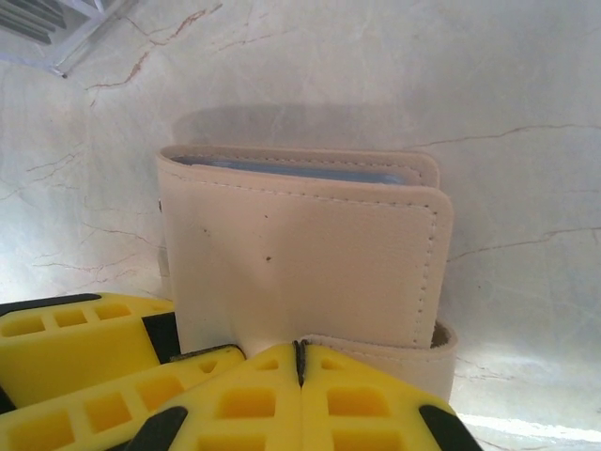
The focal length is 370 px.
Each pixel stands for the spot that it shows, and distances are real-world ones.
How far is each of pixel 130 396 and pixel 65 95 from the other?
99 mm

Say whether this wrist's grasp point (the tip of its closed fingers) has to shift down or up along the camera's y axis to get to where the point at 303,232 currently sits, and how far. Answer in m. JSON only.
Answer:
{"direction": "up", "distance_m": 0.034}

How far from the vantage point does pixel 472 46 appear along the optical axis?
7.2cm

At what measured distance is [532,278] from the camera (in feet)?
0.273

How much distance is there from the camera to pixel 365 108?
85mm

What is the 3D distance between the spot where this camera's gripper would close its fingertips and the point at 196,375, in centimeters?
2.7

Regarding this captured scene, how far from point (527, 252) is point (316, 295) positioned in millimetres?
48

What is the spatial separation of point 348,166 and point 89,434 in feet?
0.259

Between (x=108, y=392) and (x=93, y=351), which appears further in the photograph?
(x=93, y=351)

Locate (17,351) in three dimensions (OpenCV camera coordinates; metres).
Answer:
(-0.074, 0.033, 0.097)

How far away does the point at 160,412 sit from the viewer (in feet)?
0.203

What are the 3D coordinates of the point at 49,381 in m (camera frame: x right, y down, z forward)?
(-0.069, 0.043, 0.102)

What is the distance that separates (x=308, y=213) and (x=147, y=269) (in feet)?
0.276

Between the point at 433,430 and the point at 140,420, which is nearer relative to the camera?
the point at 433,430

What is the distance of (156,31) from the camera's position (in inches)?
3.90

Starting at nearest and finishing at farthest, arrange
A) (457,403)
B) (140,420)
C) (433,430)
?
(433,430), (140,420), (457,403)

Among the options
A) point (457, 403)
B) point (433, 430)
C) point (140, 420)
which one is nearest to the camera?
point (433, 430)

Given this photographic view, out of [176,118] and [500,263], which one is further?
[176,118]

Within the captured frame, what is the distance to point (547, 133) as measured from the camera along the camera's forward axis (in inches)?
2.84

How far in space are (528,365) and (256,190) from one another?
80mm

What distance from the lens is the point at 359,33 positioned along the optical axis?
0.260 feet

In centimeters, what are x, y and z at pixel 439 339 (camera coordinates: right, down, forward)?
(3.6, 2.8, 9.1)

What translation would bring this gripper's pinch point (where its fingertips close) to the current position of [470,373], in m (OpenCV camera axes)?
(0.046, 0.004, 0.006)

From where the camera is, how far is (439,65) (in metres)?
0.075

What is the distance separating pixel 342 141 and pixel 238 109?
29 mm

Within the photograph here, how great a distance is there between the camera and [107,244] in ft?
0.465

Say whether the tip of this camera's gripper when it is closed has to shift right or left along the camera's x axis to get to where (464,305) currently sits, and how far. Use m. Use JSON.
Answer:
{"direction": "right", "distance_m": 0.041}
